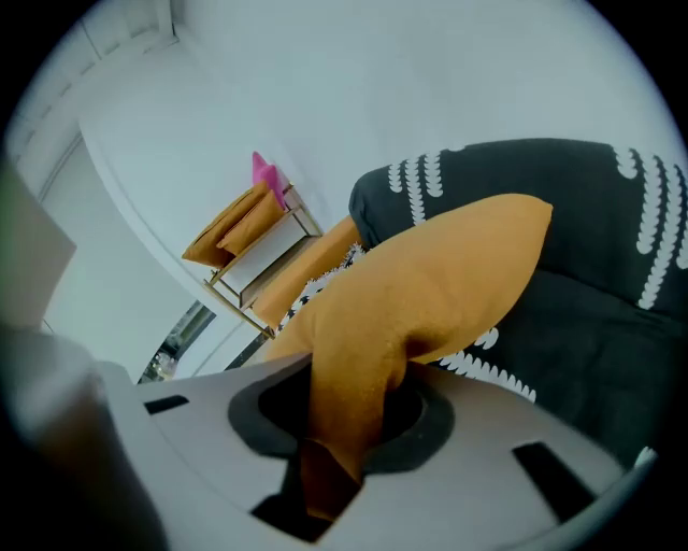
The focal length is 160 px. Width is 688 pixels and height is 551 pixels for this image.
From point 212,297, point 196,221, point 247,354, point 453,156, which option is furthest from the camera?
point 247,354

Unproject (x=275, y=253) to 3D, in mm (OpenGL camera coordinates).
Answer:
(-480, 139, -1110)

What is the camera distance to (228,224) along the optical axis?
654 millimetres

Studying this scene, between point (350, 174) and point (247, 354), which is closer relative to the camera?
point (350, 174)

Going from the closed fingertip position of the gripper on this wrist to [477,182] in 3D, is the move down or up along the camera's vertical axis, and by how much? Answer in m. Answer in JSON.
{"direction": "up", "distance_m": 0.262}

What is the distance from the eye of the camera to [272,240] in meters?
1.07

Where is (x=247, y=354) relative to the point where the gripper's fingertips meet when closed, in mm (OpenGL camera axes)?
(-788, -632, -1058)

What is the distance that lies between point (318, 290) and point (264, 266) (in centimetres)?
71.5

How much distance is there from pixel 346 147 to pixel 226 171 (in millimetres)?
809

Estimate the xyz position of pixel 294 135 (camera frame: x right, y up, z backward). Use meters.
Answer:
(-0.255, 0.720, -0.680)

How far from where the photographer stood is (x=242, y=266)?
100.9 cm

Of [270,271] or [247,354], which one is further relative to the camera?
[247,354]

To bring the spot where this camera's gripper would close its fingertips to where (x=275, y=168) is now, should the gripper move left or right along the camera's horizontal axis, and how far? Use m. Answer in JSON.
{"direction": "left", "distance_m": 0.346}

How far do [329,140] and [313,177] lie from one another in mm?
301

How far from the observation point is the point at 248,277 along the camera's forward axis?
1.05 metres

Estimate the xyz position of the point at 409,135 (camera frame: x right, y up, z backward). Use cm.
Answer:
(19.1, 39.8, -36.7)

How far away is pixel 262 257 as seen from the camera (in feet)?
3.50

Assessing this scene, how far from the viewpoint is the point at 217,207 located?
840mm

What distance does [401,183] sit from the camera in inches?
17.69

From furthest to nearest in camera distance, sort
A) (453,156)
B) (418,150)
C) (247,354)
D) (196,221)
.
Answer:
(247,354) → (196,221) → (418,150) → (453,156)

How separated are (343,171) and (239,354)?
1.49 metres

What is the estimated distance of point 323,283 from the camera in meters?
0.57

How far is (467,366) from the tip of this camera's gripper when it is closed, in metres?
0.28

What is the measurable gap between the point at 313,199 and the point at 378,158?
0.62 metres

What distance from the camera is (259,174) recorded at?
2.484ft

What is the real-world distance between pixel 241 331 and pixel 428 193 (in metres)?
1.43
